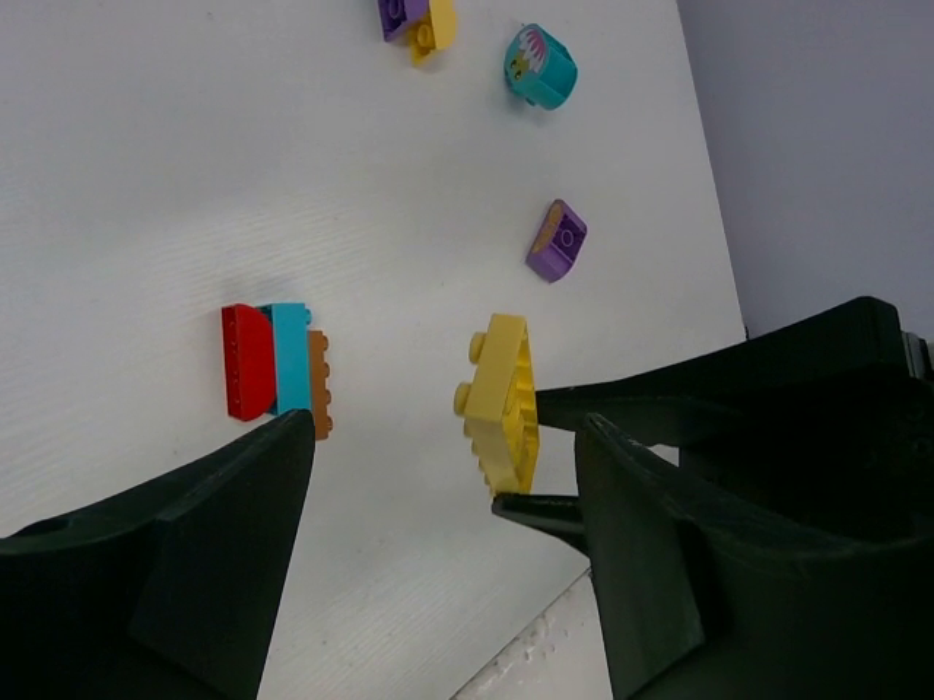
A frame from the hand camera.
Prompt: Would it be false to say the purple brick seen at (562, 232) is to the right of the red lego seen at (248, 328) from the camera's view?
Response: no

Prompt: For the shortest reach from an image edge to the brown lego seen at (315, 339), should the arm enter from the left or right edge?
Response: left

Prompt: Would a robot be mistaken if it reported that the purple brick seen at (562, 232) appears right of the brown lego seen at (315, 339) in the camera image?
Response: no

Prompt: A robot reported the purple brick seen at (562, 232) as the less distant object compared with the red lego seen at (248, 328). Was that report accurate?
Response: no

